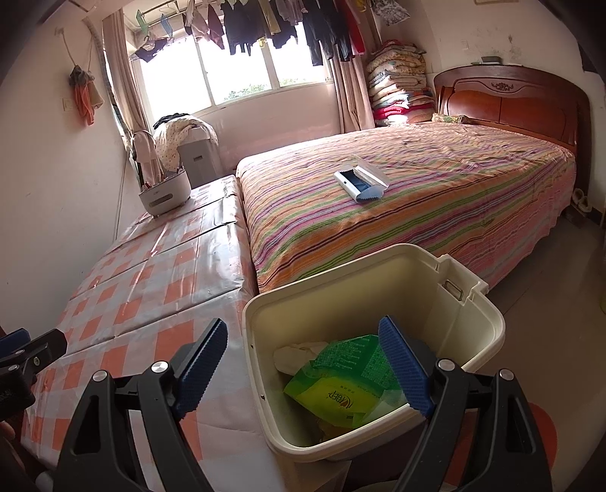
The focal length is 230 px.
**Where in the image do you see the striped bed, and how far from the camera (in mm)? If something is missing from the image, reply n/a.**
(417, 197), 376 mm

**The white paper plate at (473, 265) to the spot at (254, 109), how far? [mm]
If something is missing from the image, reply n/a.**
n/a

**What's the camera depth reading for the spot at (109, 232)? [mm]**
Estimated at 924 mm.

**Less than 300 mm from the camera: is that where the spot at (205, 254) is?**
no

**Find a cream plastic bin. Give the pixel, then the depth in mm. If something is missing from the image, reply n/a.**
(477, 318), 171 mm

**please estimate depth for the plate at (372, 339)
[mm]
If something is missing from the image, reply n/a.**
n/a

